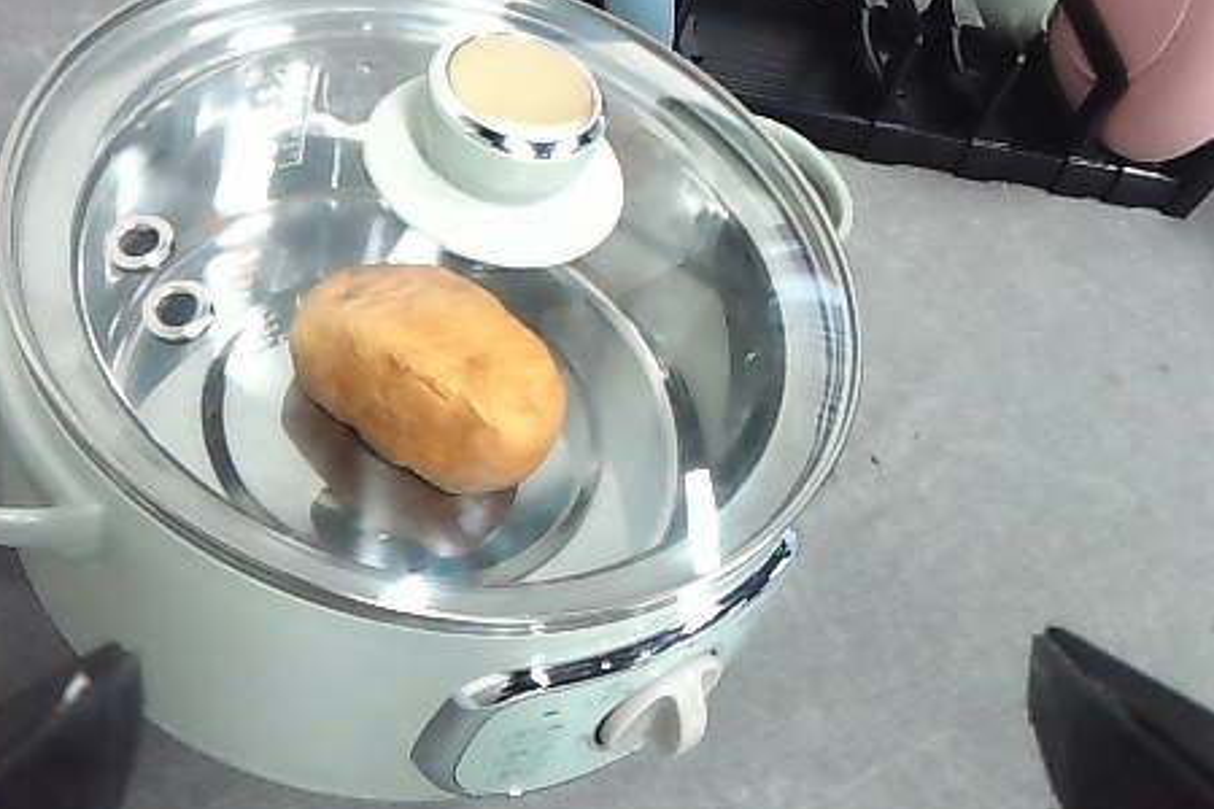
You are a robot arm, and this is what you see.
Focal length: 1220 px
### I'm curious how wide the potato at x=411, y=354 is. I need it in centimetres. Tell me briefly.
6.1 centimetres, roughly.

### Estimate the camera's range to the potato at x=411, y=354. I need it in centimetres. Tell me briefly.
The camera is 36.9 centimetres from the potato at x=411, y=354.

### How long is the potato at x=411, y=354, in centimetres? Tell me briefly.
Estimated 8.9 centimetres.

